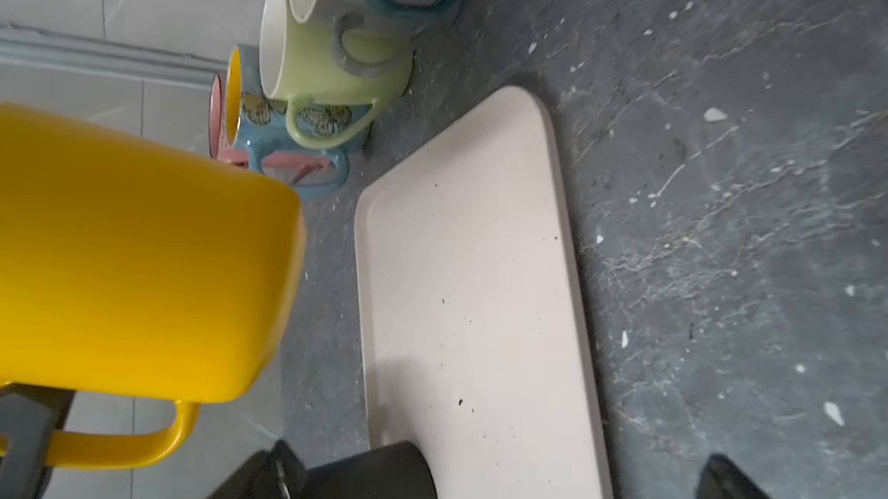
1. what's the side-to-side gap from the fingers to the yellow mug located at (x=58, y=279)
Answer in inches. Use signs: + is left.
4.7
2. Robot self-check: advance 0.97 inches in gripper direction; still short of the yellow mug located at (x=58, y=279)?
Yes.
